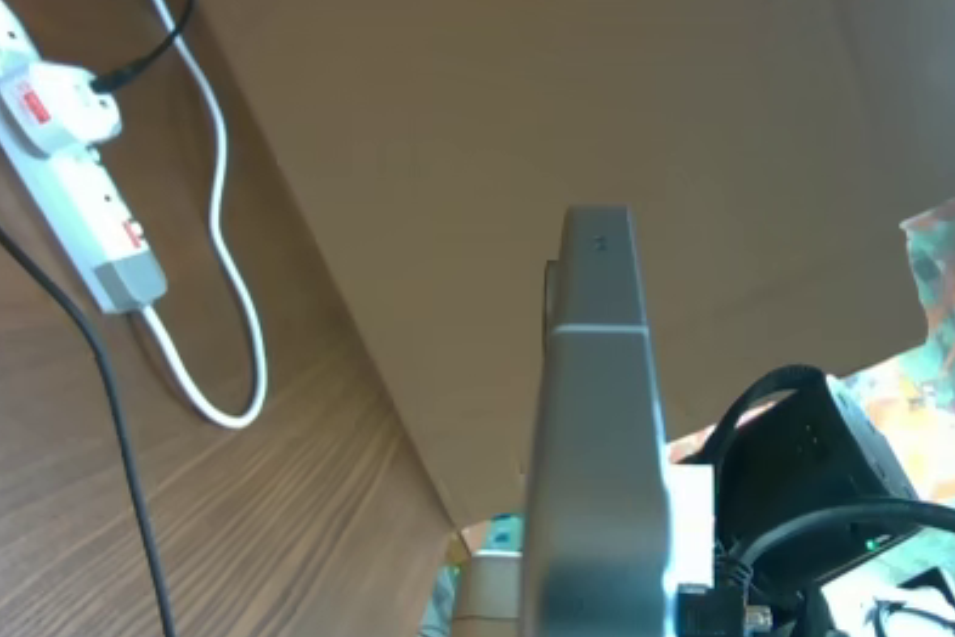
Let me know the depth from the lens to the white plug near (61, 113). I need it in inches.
approx. 18.1 in

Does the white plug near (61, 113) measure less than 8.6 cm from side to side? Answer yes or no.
yes

